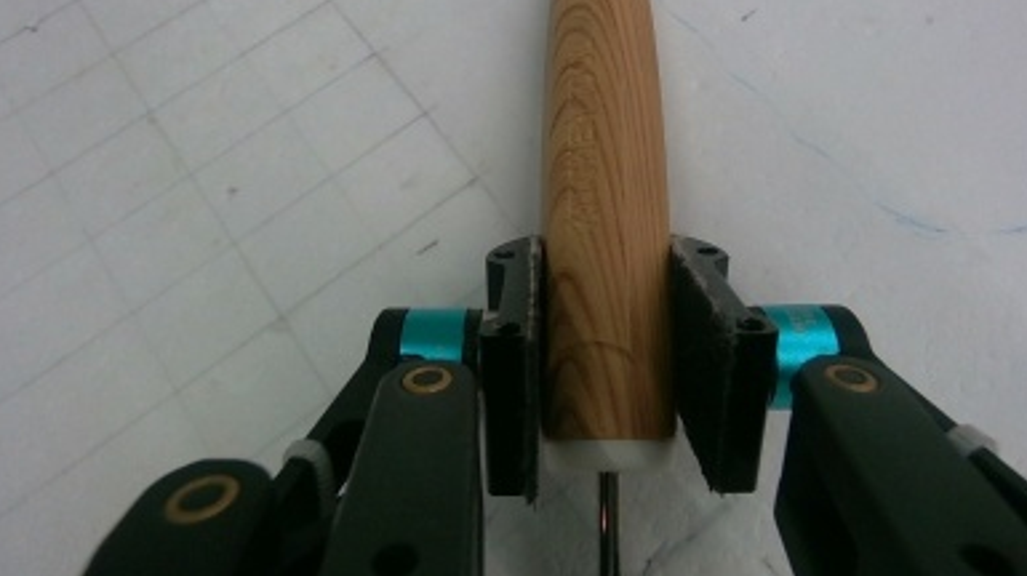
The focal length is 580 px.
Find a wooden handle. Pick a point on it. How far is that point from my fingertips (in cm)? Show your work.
Where the fingertips would meet: pixel (587, 296), depth: about 11.2 cm
Wooden handle: pixel (606, 172), depth: about 8.6 cm
Ahead = object depth - fingertip depth = 8.6 - 11.2 = -2.6 cm
Right of the fingertips: about 0.1 cm
Down from the fingertips: about -2.0 cm
Straight-line distance = sqrt(ahead^2 + right^2 + down^2) = sqrt((-2.6)^2 + 0.1^2 + (-2.0)^2) = 3.3 cm
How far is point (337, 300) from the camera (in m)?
0.114
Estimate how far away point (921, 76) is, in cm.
12.5
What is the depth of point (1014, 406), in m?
0.105
